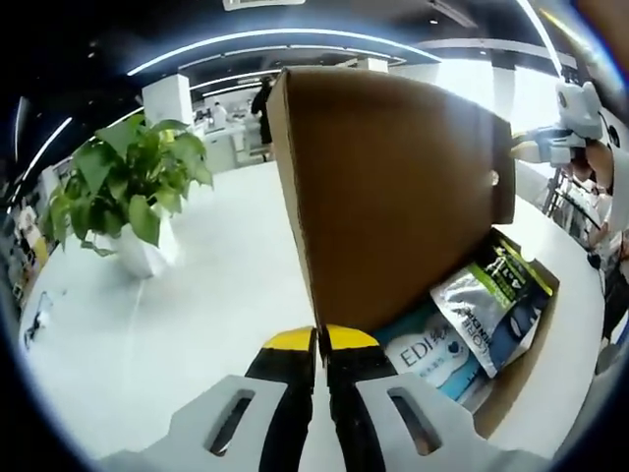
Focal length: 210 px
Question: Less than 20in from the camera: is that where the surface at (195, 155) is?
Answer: yes

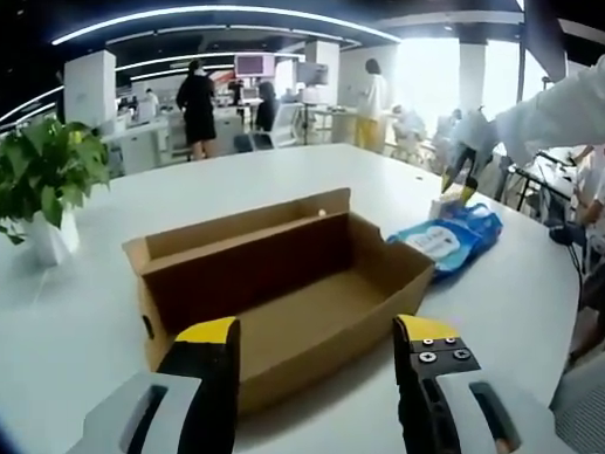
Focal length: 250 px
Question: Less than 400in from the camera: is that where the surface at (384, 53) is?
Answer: yes

